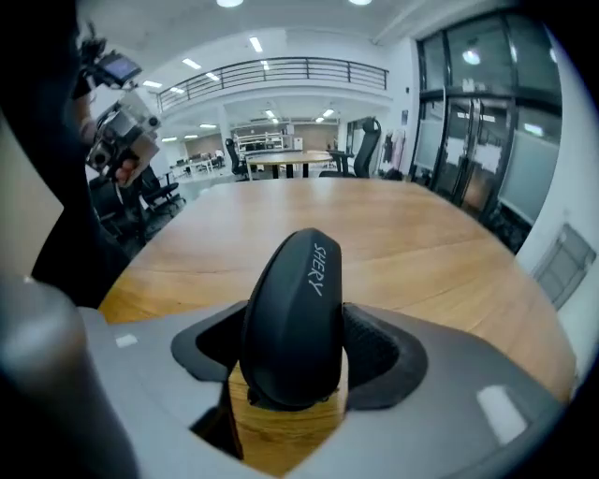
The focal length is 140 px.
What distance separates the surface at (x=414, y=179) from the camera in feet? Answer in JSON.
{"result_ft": 10.3}
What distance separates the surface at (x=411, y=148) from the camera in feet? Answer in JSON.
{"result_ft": 9.2}
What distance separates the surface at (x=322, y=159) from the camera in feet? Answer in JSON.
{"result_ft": 4.1}
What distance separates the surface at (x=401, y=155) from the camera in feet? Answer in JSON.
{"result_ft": 9.9}
